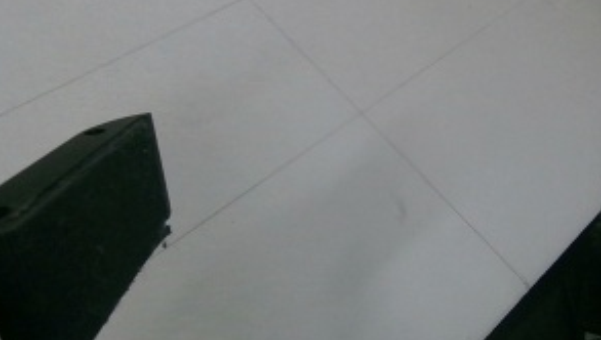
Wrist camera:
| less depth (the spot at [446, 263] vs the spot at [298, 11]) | the spot at [446, 263] |
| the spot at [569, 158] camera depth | 201 mm |
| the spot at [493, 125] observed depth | 208 mm |
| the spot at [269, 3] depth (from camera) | 238 mm |
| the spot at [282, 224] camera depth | 184 mm |
